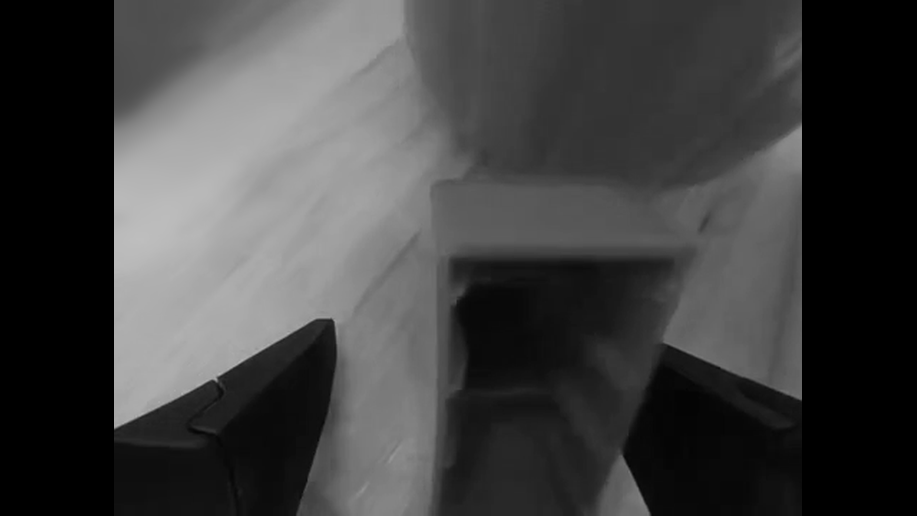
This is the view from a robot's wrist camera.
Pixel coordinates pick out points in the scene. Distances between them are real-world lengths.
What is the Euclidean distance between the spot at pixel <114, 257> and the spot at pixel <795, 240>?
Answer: I'd say 19.7 centimetres.
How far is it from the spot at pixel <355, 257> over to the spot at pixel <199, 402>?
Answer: About 6.7 centimetres.
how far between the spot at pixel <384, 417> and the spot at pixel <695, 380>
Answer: About 6.6 centimetres apart.
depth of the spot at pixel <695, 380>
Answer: 7.5 centimetres, roughly.
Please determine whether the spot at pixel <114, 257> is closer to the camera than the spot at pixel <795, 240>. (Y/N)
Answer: Y
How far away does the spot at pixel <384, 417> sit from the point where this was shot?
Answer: Around 10.7 centimetres.
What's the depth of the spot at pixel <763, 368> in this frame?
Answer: The depth is 12.5 centimetres.
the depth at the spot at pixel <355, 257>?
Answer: Roughly 12.7 centimetres.
